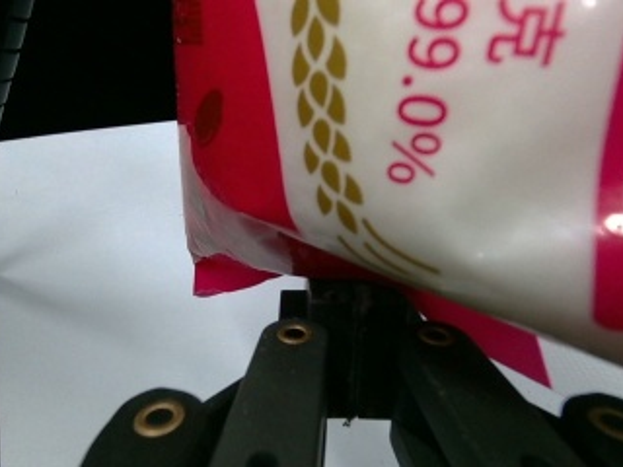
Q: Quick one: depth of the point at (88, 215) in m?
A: I'd say 0.280 metres.
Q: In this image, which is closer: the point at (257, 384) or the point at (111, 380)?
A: The point at (257, 384) is closer to the camera.
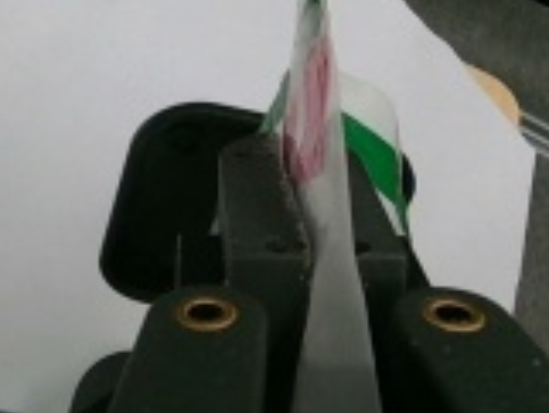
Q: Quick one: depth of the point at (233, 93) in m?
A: I'd say 0.385 metres.
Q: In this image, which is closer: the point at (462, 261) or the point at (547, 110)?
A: The point at (462, 261) is closer to the camera.
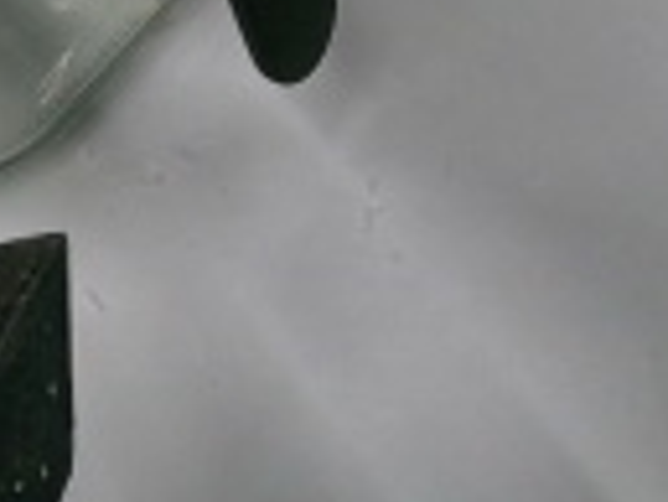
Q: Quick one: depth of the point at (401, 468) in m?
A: I'd say 0.130 metres.
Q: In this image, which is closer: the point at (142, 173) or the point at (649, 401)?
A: The point at (649, 401) is closer to the camera.
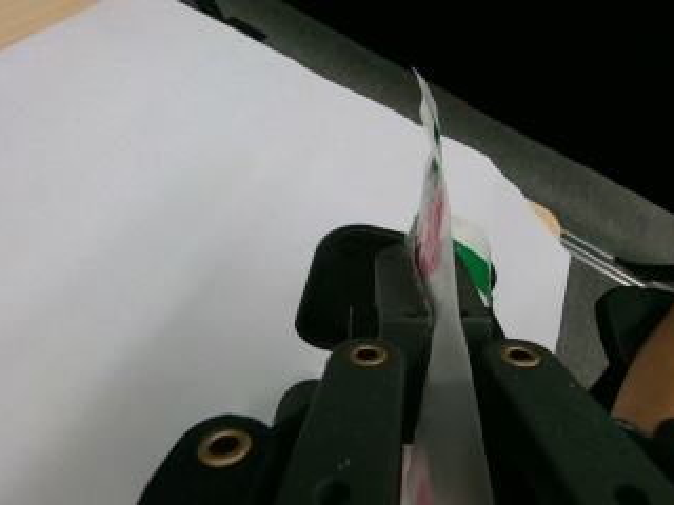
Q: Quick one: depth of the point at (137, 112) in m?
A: I'd say 0.387 metres.
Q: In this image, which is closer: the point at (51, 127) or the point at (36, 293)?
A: The point at (36, 293) is closer to the camera.
